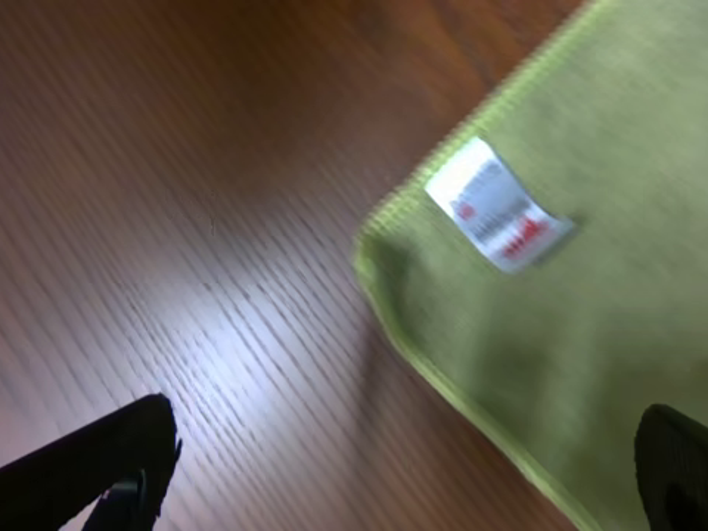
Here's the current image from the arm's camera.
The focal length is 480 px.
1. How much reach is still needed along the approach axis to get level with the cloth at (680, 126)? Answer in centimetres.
6.0 centimeters
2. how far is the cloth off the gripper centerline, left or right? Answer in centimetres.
right 7.4 centimeters
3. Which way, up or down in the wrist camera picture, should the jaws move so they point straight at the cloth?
up
